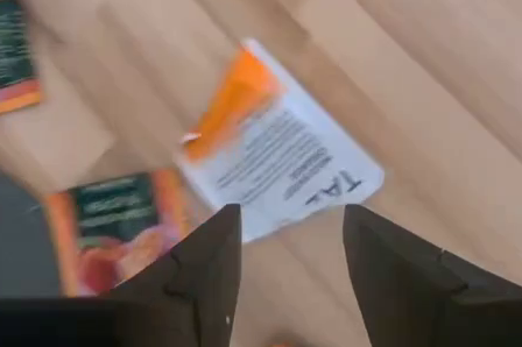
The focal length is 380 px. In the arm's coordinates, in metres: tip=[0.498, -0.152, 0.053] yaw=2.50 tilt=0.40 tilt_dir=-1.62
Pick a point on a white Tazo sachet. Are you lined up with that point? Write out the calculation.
White Tazo sachet: pixel (269, 158)
Spot straight below the gripper: (313, 196)
Gap right in the image ~ -0.018 m
Gap up in the image ~ 0.015 m
Image right, in the arm's axes = (cos(yaw), sin(yaw)) = (cos(2.50), sin(2.50)) = (-0.801, 0.598)
Image up, in the arm's axes = (-sin(yaw), cos(yaw)) = (-0.598, -0.801)
Move = gap right * image right + gap up * image up = -0.018 * (-0.801, 0.598) + 0.015 * (-0.598, -0.801) = (0.005, -0.023) m
Goal = tip + move = (0.498, -0.152) + (0.005, -0.023) = (0.503, -0.175) m
Distance to move = sqrt(0.005**2 + (-0.023)**2) = 0.024 m
Lined up (within 0.02 m)? 0.024 >= 0.02, so no
